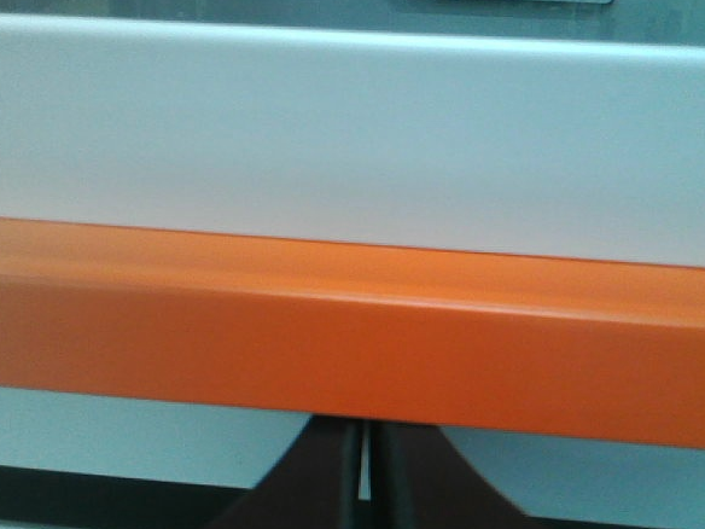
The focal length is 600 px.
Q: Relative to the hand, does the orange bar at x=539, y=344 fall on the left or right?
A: Right
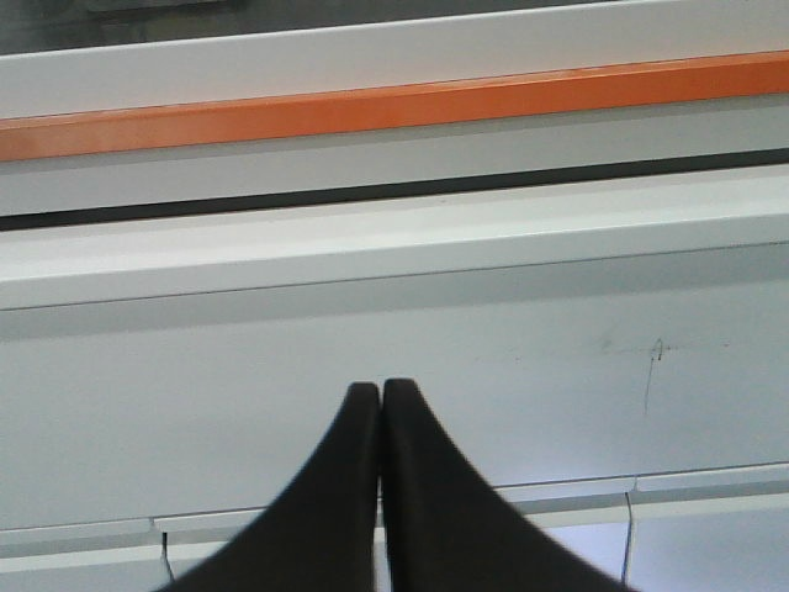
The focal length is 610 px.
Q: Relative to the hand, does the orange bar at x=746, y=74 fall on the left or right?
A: Right
